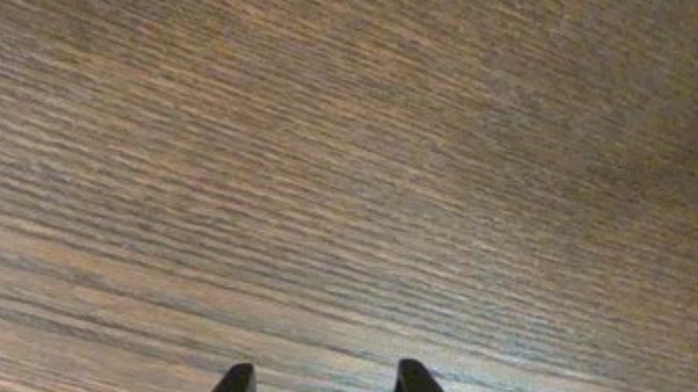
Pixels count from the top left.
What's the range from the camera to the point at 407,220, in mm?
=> 155 mm
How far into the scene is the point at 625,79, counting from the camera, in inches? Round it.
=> 6 in
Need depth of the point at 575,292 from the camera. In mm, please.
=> 167 mm
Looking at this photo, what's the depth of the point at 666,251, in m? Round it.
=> 0.17 m
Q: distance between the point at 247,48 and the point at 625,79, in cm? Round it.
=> 9 cm
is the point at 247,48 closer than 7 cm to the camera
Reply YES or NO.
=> NO
